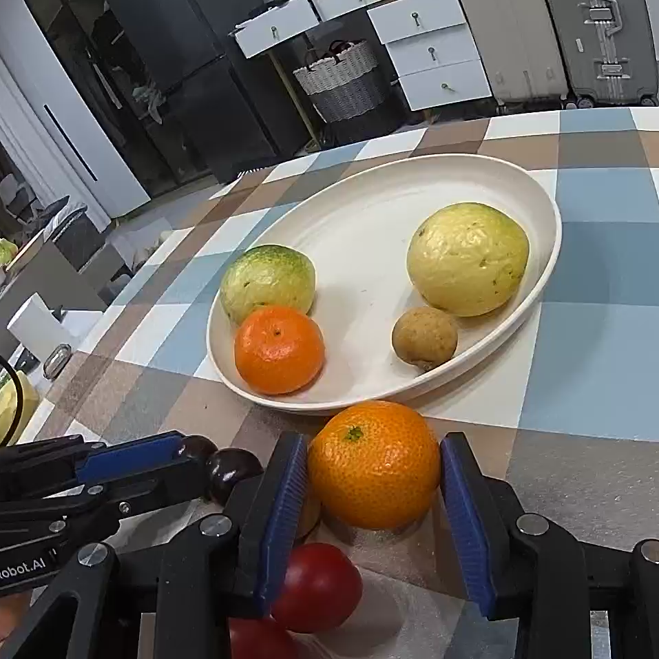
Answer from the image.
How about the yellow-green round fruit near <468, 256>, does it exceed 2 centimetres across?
yes
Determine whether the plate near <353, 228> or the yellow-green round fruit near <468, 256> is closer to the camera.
The closer one is the yellow-green round fruit.
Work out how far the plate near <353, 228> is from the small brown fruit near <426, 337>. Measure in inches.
Just about 5.5 inches.
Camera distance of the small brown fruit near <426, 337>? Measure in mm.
Close to 158 millimetres.
